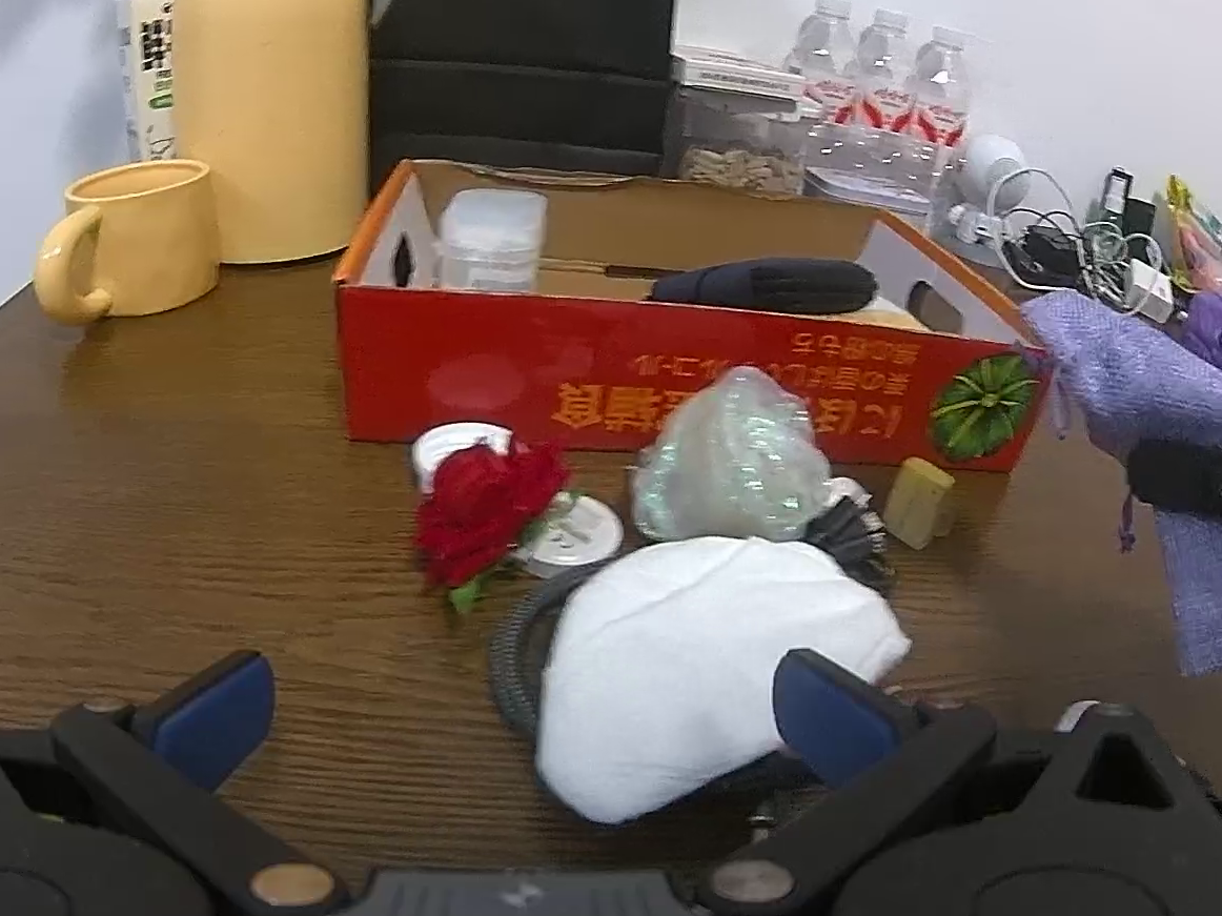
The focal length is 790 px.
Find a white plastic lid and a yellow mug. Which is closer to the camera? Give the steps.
White plastic lid: pixel (482, 219), depth ≈ 32.8 cm
Yellow mug: pixel (131, 247), depth ≈ 40.0 cm
Compare the depths: 32.8 < 40.0
Answer: white plastic lid
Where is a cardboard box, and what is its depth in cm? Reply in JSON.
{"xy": [575, 362], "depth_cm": 30.1}
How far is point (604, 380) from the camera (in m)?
0.31
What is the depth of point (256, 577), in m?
0.25
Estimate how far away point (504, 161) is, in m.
0.60
